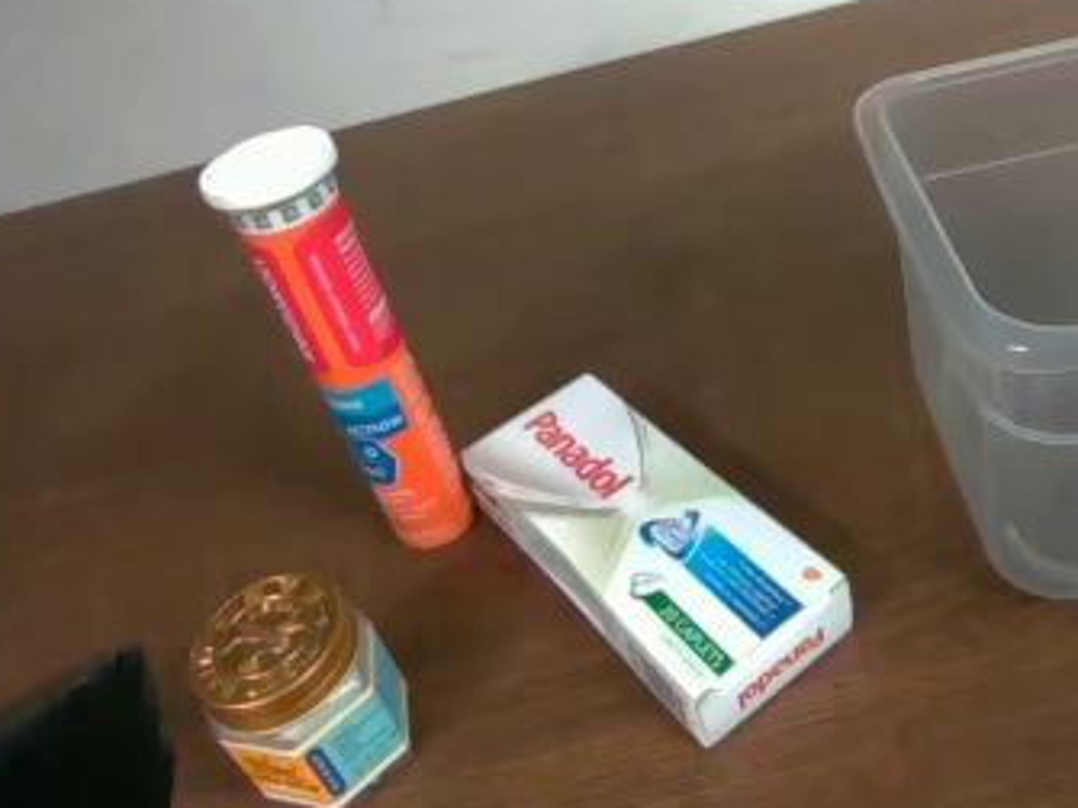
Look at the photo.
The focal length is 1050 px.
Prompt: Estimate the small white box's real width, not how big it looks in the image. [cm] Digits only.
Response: 5.3

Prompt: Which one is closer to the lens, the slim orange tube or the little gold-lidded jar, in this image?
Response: little gold-lidded jar

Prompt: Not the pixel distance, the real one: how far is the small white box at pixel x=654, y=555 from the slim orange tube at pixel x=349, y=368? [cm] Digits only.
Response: 9.8

